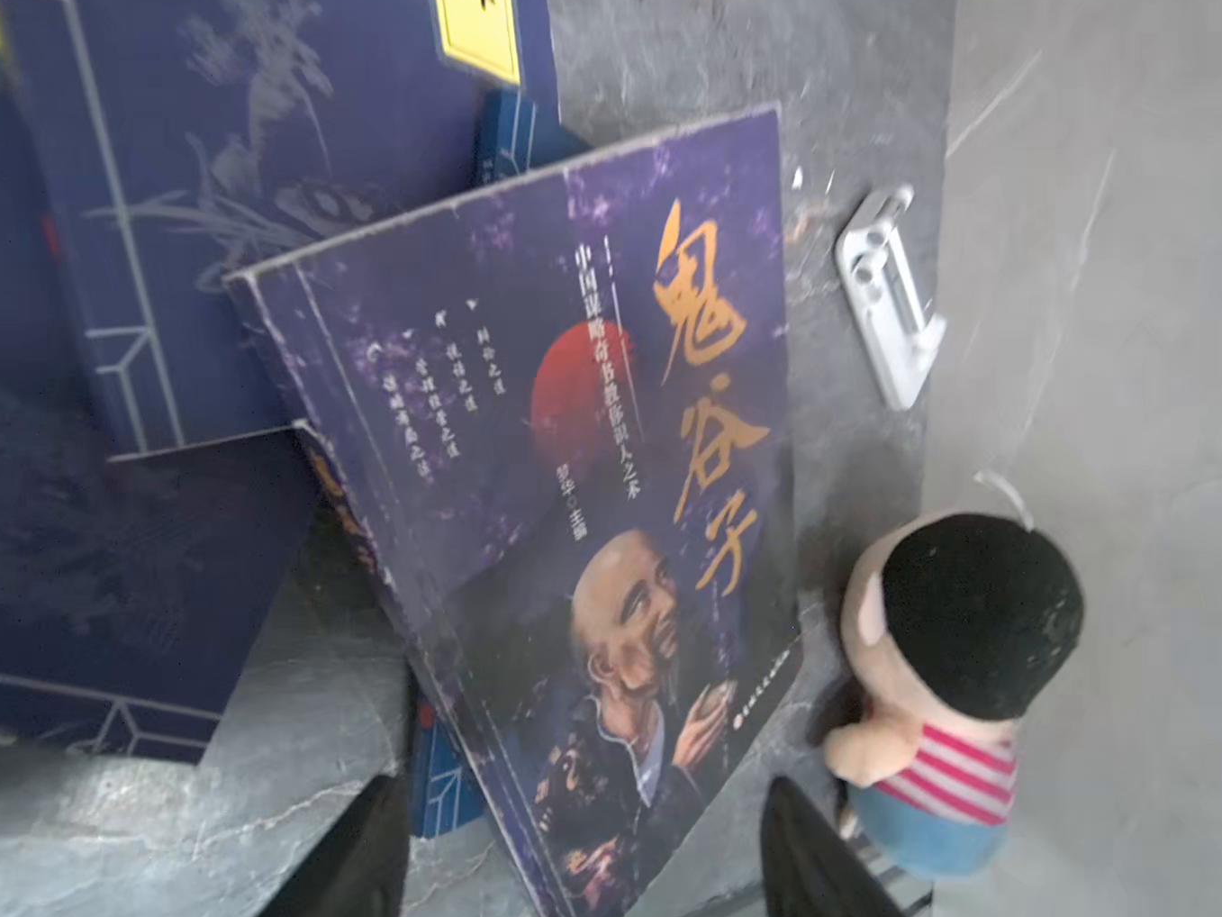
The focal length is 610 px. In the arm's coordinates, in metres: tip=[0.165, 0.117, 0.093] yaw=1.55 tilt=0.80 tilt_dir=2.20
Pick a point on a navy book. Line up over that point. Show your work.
Navy book: pixel (524, 353)
Where the gripper would land: (407, 682)
Gap right in the image ≈ 0.021 m
Gap up in the image ≈ 0.072 m
Image right, in the arm's axes = (cos(yaw), sin(yaw)) = (cos(1.55), sin(1.55)) = (0.021, 1.000)
Image up, in the arm's axes = (-sin(yaw), cos(yaw)) = (-1.000, 0.021)
Move = gap right · image right + gap up · image up = 0.021 · (0.021, 1.000) + 0.072 · (-1.000, 0.021) = (-0.072, 0.023) m
Goal = tip + move = (0.165, 0.117) + (-0.072, 0.023) = (0.093, 0.140) m
Length of the move = √((-0.072)² + 0.023²) = 0.076 m
Lined up to begin with (within 0.02 m)? 0.076 ≥ 0.02, so no
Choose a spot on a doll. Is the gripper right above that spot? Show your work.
Doll: pixel (962, 616)
Where the gripper would land: (407, 682)
Gap right in the image ≈ 0.256 m
Gap up in the image ≈ -0.023 m (as if seen from straight overhead; perspective puts the point's pixel above the landing spot)
Image right, in the arm's axes = (cos(yaw), sin(yaw)) = (cos(1.55), sin(1.55)) = (0.021, 1.000)
Image up, in the arm's axes = (-sin(yaw), cos(yaw)) = (-1.000, 0.021)
Move = gap right · image right + gap up · image up = 0.256 · (0.021, 1.000) + (-0.023) · (-1.000, 0.021) = (0.028, 0.256) m
Goal = tip + move = (0.165, 0.117) + (0.028, 0.256) = (0.193, 0.373) m
Length of the move = √(0.028² + 0.256²) = 0.258 m
Lined up (within 0.02 m)? 0.258 ≥ 0.02, so no
